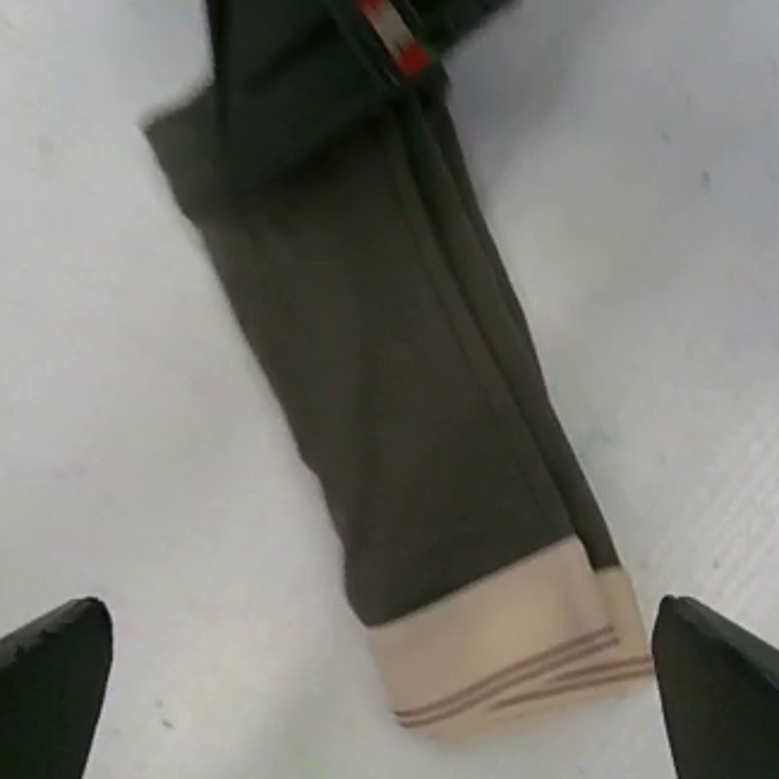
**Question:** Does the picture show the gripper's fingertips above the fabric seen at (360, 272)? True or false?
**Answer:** False

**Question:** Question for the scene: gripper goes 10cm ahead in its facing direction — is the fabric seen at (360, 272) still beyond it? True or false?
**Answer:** True

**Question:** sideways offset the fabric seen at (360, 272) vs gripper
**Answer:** Left: 1.6cm

